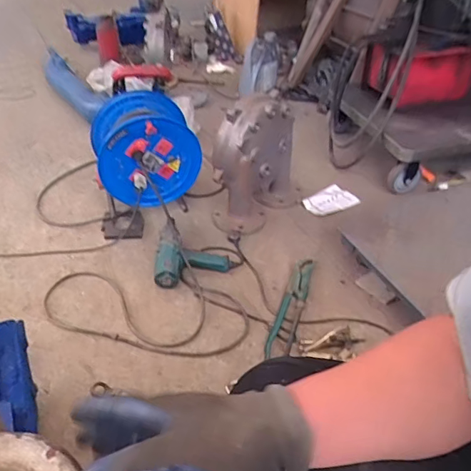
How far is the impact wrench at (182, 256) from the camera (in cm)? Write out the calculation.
Edge pixels: (154, 263), (233, 263)
Real size across the view ≈ 22.0 cm
Apparent size = 233 − 154 = 79 px
Focal length ≈ 450 px
Depth = focal length × real size / apparent size = 450 × 22.0 / 79 = 125.3 cm
